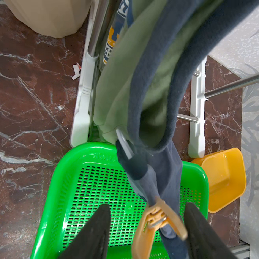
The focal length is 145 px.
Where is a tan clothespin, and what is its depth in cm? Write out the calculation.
Pixel: (156, 224)
Opposite edges: (133, 238), (177, 215)
Apparent size = sqrt((177 - 133)**2 + (238 - 215)**2) = 50 px
Actual size ~ 3.4 cm
Distance from the camera = focal length * actual size / apparent size = 145 * 3.4 / 50 = 9.9 cm
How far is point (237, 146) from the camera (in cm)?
66.1
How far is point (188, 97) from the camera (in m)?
0.53
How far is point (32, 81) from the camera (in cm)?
30.6
